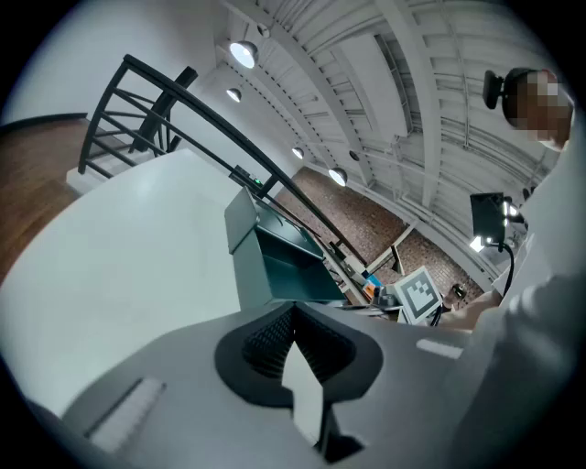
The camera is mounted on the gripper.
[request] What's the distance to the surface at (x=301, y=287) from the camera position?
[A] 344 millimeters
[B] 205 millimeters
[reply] A
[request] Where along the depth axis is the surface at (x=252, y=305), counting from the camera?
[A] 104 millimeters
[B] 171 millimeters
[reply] B
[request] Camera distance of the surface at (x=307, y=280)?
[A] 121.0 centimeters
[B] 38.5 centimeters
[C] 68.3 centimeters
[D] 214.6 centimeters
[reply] B
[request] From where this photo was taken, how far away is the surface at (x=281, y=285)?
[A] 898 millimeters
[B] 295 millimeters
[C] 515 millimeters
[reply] B
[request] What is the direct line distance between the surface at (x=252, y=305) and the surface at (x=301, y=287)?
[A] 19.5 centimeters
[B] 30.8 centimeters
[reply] A
